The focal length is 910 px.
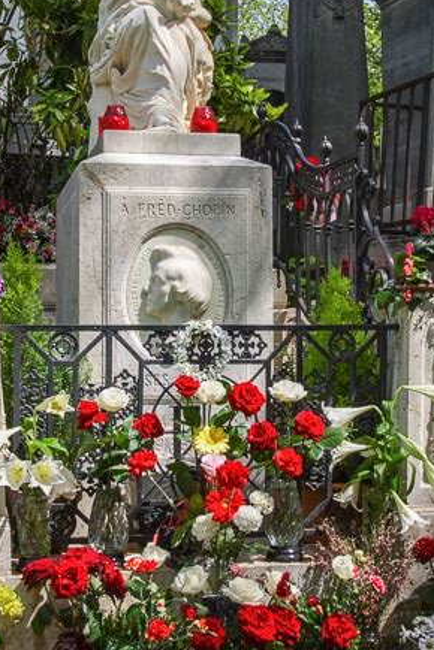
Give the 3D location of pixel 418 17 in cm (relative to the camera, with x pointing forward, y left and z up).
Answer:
(1014, -225, 344)

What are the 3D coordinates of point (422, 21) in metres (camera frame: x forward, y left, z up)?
(10.02, -2.27, 3.35)

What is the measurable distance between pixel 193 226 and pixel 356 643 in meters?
2.50

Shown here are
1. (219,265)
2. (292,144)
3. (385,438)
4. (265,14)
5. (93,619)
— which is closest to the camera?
(93,619)

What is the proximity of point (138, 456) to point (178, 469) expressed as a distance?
31 cm

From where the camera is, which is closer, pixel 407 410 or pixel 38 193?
pixel 407 410

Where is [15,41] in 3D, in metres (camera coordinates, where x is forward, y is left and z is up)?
(11.56, 2.59, 3.66)

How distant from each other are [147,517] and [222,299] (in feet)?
4.89

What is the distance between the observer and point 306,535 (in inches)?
172

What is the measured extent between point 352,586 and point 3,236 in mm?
7445

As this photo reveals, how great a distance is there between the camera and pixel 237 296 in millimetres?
5297

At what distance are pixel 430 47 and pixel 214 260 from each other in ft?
18.9

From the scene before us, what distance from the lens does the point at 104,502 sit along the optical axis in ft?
12.9

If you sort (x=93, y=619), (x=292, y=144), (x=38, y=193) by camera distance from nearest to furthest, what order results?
(x=93, y=619), (x=292, y=144), (x=38, y=193)

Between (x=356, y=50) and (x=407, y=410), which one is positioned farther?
(x=356, y=50)

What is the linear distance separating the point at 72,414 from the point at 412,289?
168cm

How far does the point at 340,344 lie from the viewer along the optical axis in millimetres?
5976

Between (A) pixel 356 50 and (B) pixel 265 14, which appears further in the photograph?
(B) pixel 265 14

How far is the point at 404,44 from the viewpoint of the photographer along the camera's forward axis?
34.3ft

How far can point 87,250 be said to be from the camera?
5.07 metres

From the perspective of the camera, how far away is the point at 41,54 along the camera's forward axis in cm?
1167

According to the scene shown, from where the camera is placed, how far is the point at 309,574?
4020 mm

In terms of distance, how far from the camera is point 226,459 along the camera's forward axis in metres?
3.73
